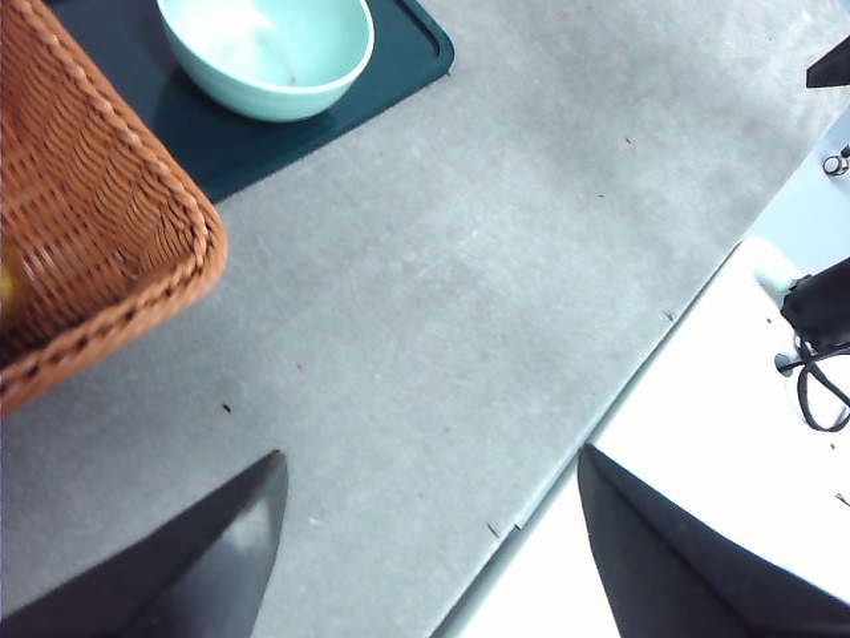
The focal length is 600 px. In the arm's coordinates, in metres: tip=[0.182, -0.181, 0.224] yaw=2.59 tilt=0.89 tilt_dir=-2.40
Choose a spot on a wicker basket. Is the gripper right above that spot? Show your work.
Wicker basket: at (120, 239)
Going straight down, the gripper lands at: (303, 567)
Error right in the image: about -0.110 m
Error up in the image: about 0.146 m
Image right, in the arm's axes = (cos(yaw), sin(yaw)) = (cos(2.59), sin(2.59)) = (-0.852, 0.524)
Image up, in the arm's axes = (-sin(yaw), cos(yaw)) = (-0.524, -0.852)
Move = error right * image right + error up * image up = -0.110 * (-0.852, 0.524) + 0.146 * (-0.524, -0.852) = (0.017, -0.182) m
Target = tip + move = (0.182, -0.181) + (0.017, -0.182) = (0.199, -0.363) m
Distance to move = sqrt(0.017^2 + (-0.182)^2) = 0.183 m
Lined up (within 0.02 m)? 0.183 >= 0.02, so no
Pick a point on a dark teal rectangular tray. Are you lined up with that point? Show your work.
Dark teal rectangular tray: at (226, 149)
Going straight down, the gripper lands at: (303, 567)
Error right in the image: about -0.071 m
Error up in the image: about 0.228 m
Image right, in the arm's axes = (cos(yaw), sin(yaw)) = (cos(2.59), sin(2.59)) = (-0.852, 0.524)
Image up, in the arm's axes = (-sin(yaw), cos(yaw)) = (-0.524, -0.852)
Move = error right * image right + error up * image up = -0.071 * (-0.852, 0.524) + 0.228 * (-0.524, -0.852) = (-0.059, -0.231) m
Target = tip + move = (0.182, -0.181) + (-0.059, -0.231) = (0.123, -0.412) m
Distance to move = sqrt((-0.059)^2 + (-0.231)^2) = 0.238 m
Lined up (within 0.02 m)? 0.238 >= 0.02, so no
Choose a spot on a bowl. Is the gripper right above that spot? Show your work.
Bowl: at (275, 60)
Going straight down, the gripper lands at: (303, 567)
Error right in the image: about -0.053 m
Error up in the image: about 0.307 m
Image right, in the arm's axes = (cos(yaw), sin(yaw)) = (cos(2.59), sin(2.59)) = (-0.852, 0.524)
Image up, in the arm's axes = (-sin(yaw), cos(yaw)) = (-0.524, -0.852)
Move = error right * image right + error up * image up = -0.053 * (-0.852, 0.524) + 0.307 * (-0.524, -0.852) = (-0.116, -0.289) m
Target = tip + move = (0.182, -0.181) + (-0.116, -0.289) = (0.066, -0.470) m
Distance to move = sqrt((-0.116)^2 + (-0.289)^2) = 0.311 m
Lined up (within 0.02 m)? 0.311 >= 0.02, so no
